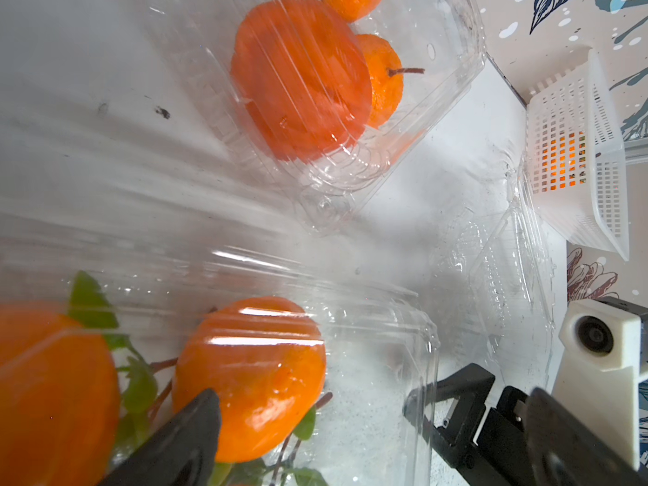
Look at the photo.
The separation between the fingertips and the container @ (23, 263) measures 144 millimeters.
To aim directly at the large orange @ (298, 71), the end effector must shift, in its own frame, up.
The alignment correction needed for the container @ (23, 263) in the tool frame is 136 millimeters to the left and 20 millimeters up.
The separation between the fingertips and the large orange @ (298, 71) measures 132 millimeters.
